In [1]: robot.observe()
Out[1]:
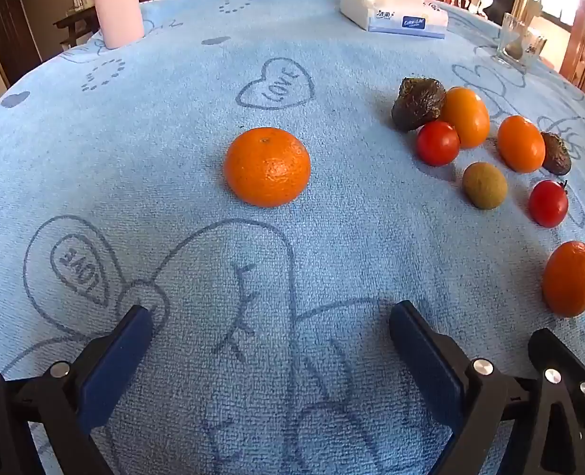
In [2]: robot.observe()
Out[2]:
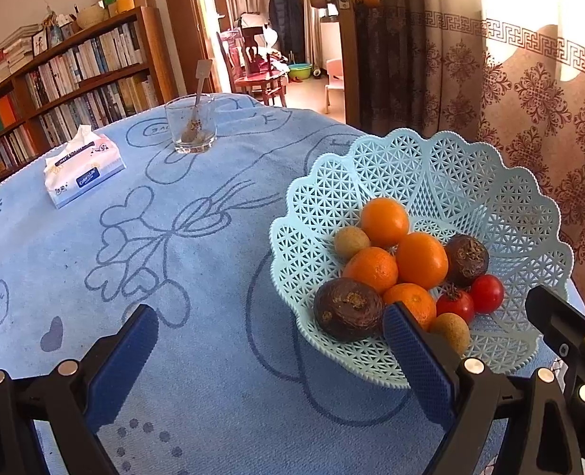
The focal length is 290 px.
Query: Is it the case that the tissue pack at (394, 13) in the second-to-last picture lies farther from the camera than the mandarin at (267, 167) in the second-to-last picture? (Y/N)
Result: Y
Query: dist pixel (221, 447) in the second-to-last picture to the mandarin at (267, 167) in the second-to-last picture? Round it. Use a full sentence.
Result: The Euclidean distance from pixel (221, 447) in the second-to-last picture to the mandarin at (267, 167) in the second-to-last picture measures 11 cm.
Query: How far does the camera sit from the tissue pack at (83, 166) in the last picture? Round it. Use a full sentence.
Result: Seen from the camera, the tissue pack at (83, 166) in the last picture lies at a depth of 33 cm.
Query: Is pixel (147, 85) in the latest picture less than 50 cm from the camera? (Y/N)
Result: N
